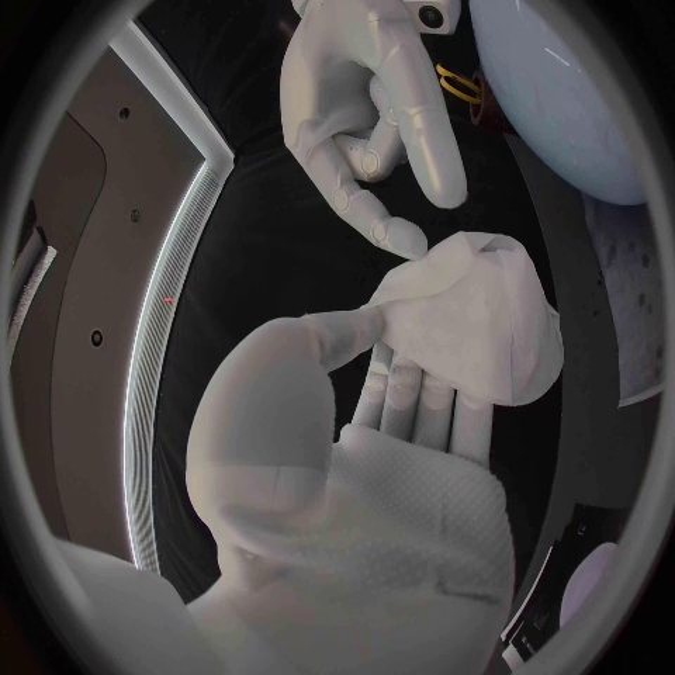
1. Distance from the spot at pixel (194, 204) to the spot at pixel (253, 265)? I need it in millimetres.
approx 784mm
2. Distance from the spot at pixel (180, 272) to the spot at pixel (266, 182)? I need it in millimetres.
approx 721mm
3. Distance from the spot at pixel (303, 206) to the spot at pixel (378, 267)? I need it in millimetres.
approx 430mm
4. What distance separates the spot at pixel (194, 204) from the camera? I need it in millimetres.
953mm or so.
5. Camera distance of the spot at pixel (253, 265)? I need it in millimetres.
About 773mm from the camera.
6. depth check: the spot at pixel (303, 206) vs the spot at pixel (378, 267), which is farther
That would be the spot at pixel (303, 206).
